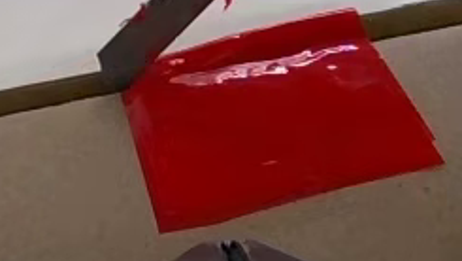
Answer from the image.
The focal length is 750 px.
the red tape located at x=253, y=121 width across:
4.6 centimeters.
